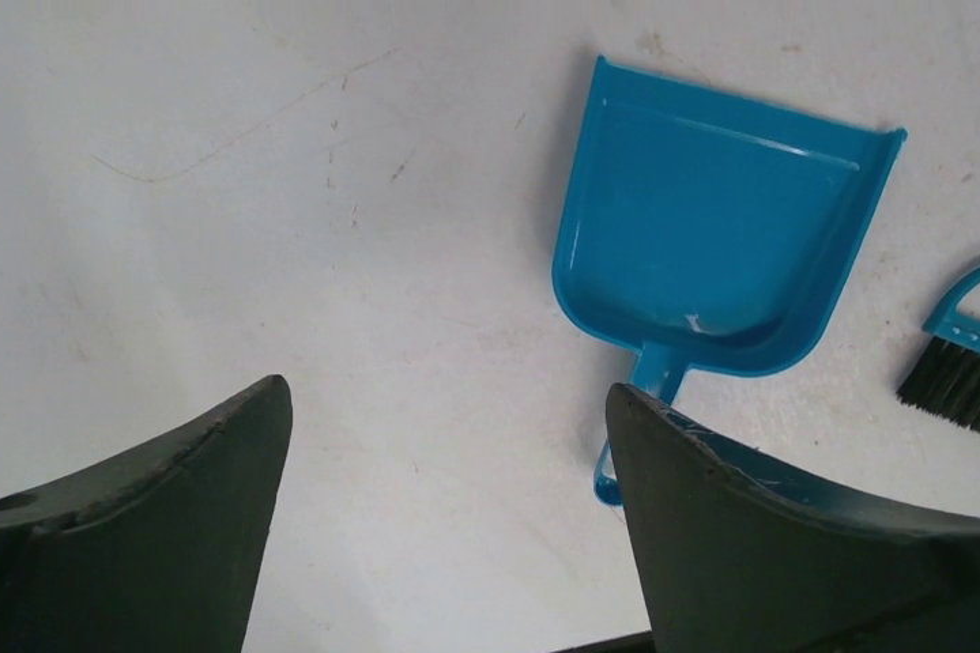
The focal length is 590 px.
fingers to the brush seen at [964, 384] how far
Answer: About 0.246 m.
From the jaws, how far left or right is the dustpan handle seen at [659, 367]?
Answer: Right 0.093 m.
